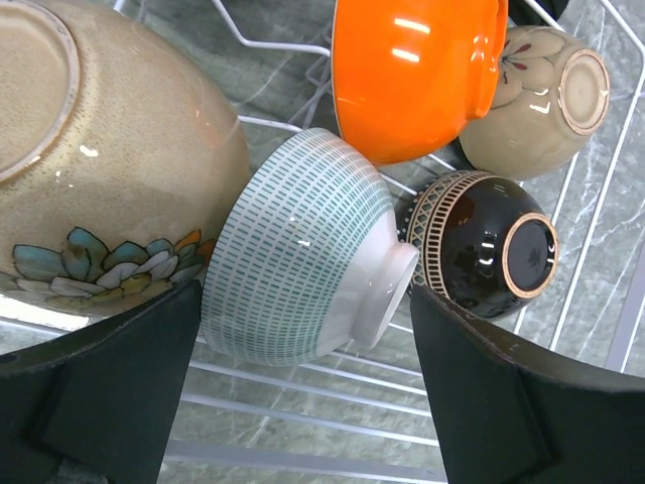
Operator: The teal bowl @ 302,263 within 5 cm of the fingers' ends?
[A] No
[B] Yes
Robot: B
